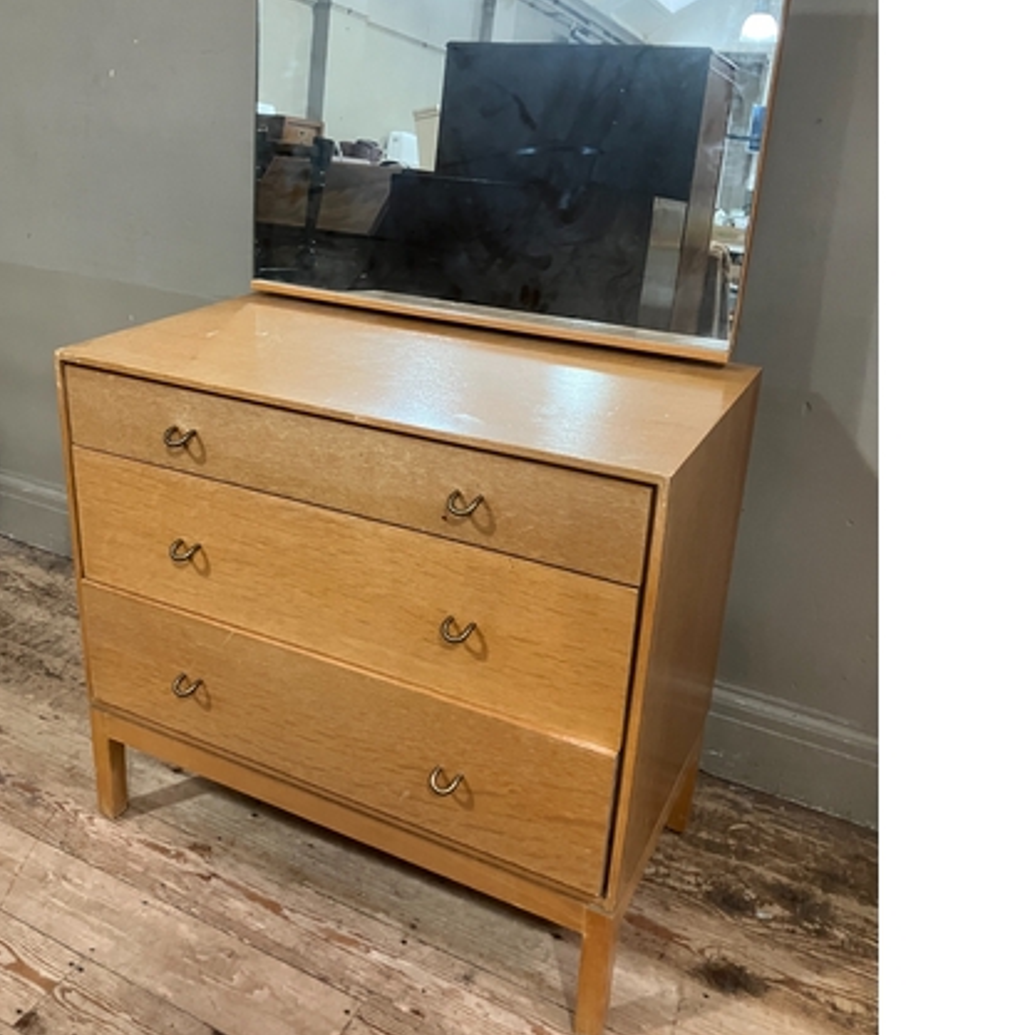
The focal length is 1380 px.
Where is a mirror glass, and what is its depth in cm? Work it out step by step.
Pixel: (522, 117)
Opposite edges: (259, 122), (765, 112)
Size in pixels = sqrt((765 - 259)**2 + (122 - 112)**2) = 506 px
Actual size ~ 68.8 cm
Distance = focal length * actual size / size in pixels = 1380 * 68.8 / 506 = 187.6 cm
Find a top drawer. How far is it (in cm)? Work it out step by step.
Pixel: (368, 475)
Opposite edges: (70, 400), (646, 539)
Size in pixels = sqrt((646 - 70)**2 + (539 - 400)**2) = 593 px
Actual size ~ 68.0 cm
Distance = focal length * actual size / size in pixels = 1380 * 68.0 / 593 = 158.2 cm
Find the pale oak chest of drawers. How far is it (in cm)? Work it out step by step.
Pixel: (410, 584)
Opposite edges: (63, 420), (703, 718)
Size in pixels = sqrt((703 - 63)**2 + (718 - 420)**2) = 706 px
Actual size ~ 85.3 cm
Distance = focal length * actual size / size in pixels = 1380 * 85.3 / 706 = 166.7 cm
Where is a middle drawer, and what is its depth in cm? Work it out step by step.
Pixel: (368, 594)
Opposite edges: (80, 505), (626, 673)
Size in pixels = sqrt((626 - 80)**2 + (673 - 505)**2) = 571 px
Actual size ~ 68.3 cm
Distance = focal length * actual size / size in pixels = 1380 * 68.3 / 571 = 165.1 cm
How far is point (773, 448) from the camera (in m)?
2.000
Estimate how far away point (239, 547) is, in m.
1.727
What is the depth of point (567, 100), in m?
1.837
